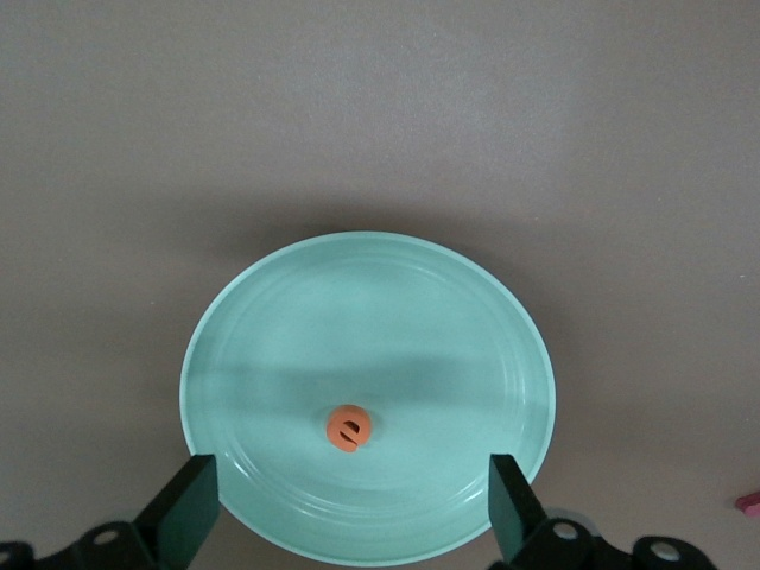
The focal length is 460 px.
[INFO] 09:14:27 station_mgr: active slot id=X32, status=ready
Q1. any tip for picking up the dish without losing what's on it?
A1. Grip it by the rim and keep it level so the small piece doesn't slide off.

Q2. What is the green plate at (369, 309)'s position relative to the fingertips, in the tool frame in centimetres? A rough figure will do.
A2. right by 0 centimetres, up by 4 centimetres, forward by 9 centimetres

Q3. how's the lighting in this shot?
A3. It's fairly dim and soft, with diffuse shadows on the surface.

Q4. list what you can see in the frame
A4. A teal plate, a small round orange object on it, two black gripper fingers, and part of a pinkish-red object at the right edge.

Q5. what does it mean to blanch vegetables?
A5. Boil briefly, then chill in ice water

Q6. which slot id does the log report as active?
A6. X32

